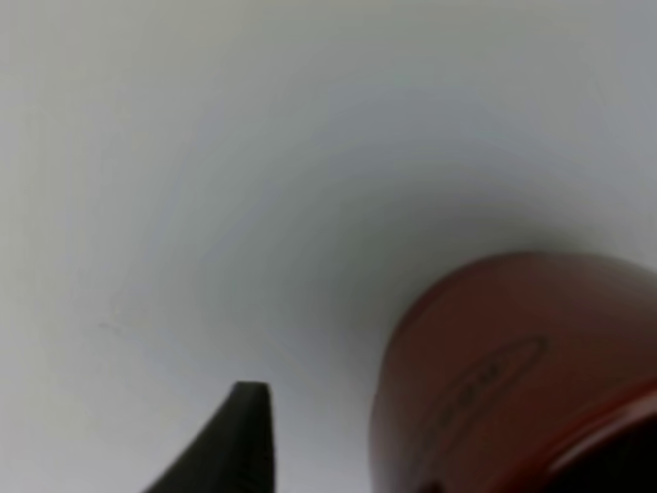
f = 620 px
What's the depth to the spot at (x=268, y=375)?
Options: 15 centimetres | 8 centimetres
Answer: 15 centimetres
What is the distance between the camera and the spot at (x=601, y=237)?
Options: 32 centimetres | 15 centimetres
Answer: 15 centimetres
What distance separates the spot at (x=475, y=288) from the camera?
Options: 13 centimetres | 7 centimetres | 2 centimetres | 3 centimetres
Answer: 13 centimetres
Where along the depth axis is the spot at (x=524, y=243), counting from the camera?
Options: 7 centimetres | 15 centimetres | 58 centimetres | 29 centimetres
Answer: 15 centimetres
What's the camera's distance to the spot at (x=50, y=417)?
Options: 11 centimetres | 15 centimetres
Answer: 15 centimetres
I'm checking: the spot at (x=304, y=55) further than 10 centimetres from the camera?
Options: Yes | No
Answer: Yes
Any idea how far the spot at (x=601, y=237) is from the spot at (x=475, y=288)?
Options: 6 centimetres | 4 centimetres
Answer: 4 centimetres
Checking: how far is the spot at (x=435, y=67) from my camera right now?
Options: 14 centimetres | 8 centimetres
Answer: 14 centimetres
